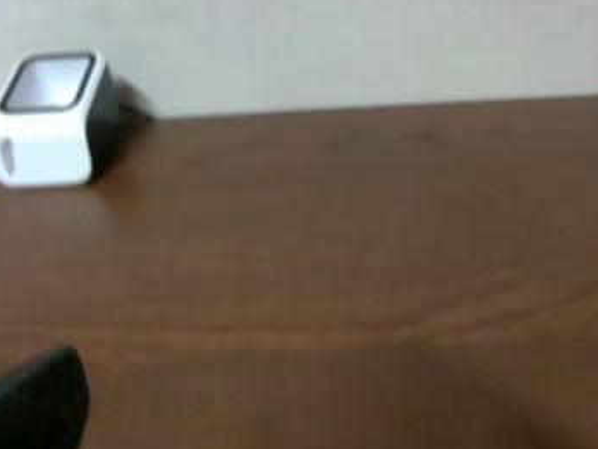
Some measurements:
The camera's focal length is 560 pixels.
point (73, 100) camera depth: 49.2 cm
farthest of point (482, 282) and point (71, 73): point (71, 73)
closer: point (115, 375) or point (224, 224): point (115, 375)
